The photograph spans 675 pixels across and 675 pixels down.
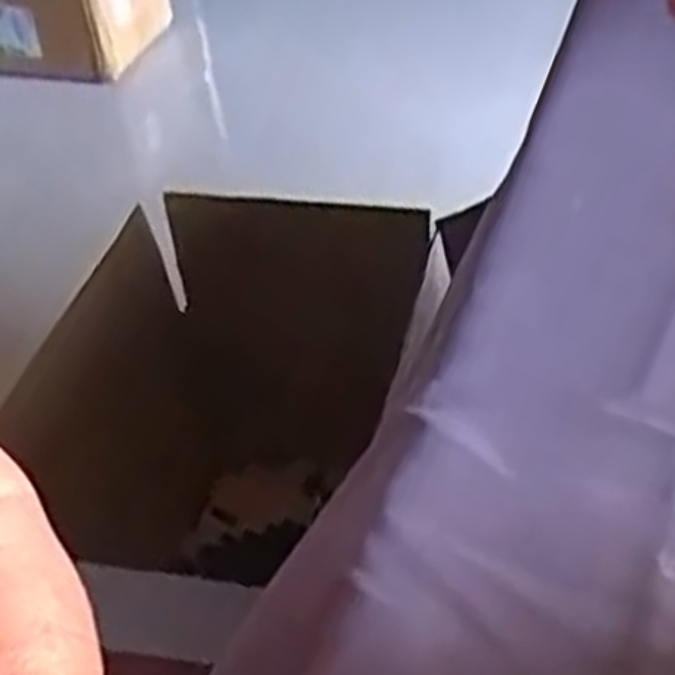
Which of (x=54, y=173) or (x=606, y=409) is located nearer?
(x=606, y=409)

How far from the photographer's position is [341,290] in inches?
36.77

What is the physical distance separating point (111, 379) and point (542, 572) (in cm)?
80.0

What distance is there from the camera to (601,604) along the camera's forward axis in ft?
1.049

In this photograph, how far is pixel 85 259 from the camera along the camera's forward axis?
1747mm

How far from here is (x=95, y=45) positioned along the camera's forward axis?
5.291ft

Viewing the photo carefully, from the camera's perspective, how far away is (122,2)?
1623 millimetres

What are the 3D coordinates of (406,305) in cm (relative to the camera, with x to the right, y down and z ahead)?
(5.7, -2.5, 90.8)

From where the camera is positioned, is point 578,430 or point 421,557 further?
point 578,430

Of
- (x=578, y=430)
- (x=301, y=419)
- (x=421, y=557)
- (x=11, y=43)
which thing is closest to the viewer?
(x=421, y=557)

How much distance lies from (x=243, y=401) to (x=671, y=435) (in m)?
0.711

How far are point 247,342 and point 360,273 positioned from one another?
157mm

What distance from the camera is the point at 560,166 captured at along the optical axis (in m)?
0.794

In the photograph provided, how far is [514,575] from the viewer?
1.088 feet

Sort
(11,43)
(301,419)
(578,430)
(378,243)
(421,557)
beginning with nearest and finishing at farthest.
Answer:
(421,557)
(578,430)
(378,243)
(301,419)
(11,43)

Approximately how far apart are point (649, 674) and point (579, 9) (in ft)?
1.621

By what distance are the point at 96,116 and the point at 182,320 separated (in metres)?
0.749

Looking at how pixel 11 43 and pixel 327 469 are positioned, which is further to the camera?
pixel 11 43

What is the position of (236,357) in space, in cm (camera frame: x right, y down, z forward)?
(-9.2, 1.9, 102.7)

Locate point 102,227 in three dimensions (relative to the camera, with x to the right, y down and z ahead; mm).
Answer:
(-347, -161, 1702)

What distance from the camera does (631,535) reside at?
0.335m

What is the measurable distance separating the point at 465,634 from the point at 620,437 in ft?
0.306

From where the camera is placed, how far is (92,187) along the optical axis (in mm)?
1694
